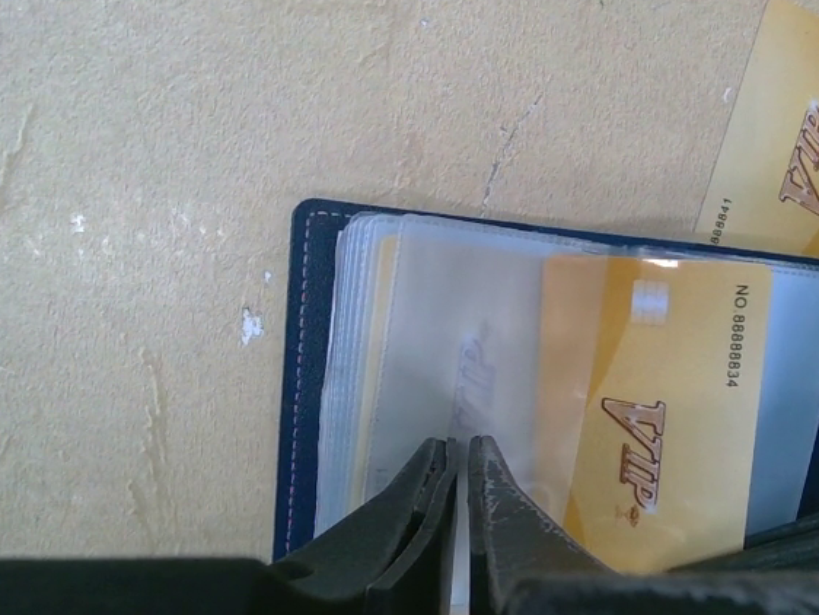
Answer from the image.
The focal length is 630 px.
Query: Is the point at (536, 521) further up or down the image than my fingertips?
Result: down
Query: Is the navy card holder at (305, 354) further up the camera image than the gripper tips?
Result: yes
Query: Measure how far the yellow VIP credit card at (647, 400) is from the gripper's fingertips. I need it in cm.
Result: 4.6
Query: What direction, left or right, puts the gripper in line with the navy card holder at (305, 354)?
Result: left
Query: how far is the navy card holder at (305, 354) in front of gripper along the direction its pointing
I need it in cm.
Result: 2.0
